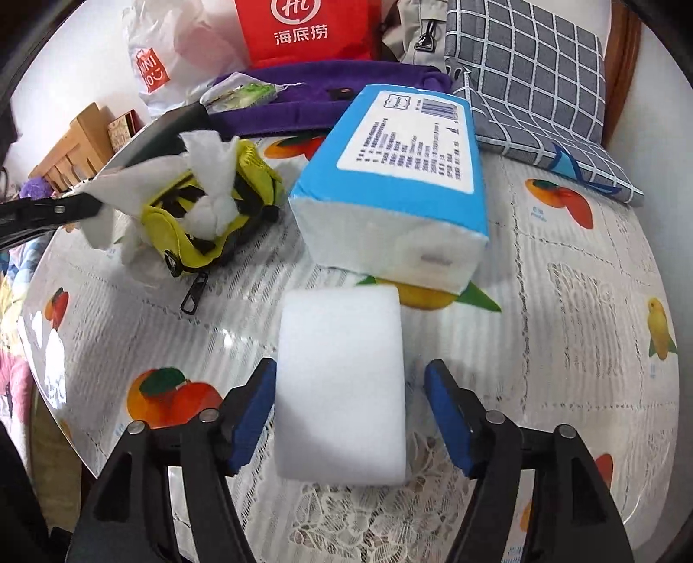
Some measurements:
Which one's further back, the spot at x=402, y=419 or the spot at x=186, y=349? Answer in a sentence.
My answer is the spot at x=186, y=349.
Farther one, the spot at x=331, y=474 or the blue tissue pack at x=389, y=182? Answer in a sentence.
The blue tissue pack at x=389, y=182, it's more distant.
Say which is more distant from the camera: the spot at x=395, y=317 or the spot at x=309, y=68. Answer in a sentence.
I'd go with the spot at x=309, y=68.
For this image, determine the depth of the spot at x=475, y=159. Tell me briefly.
Roughly 0.116 meters from the viewpoint.
Where along the depth axis is the spot at x=459, y=228, counting from the camera? Answer in a sentence.
It's about 0.098 meters away.
Taking depth into account, what's the distance between the spot at x=459, y=228 and the blue tissue pack at x=389, y=182? Answer in a sentence.
The distance is about 0.035 meters.
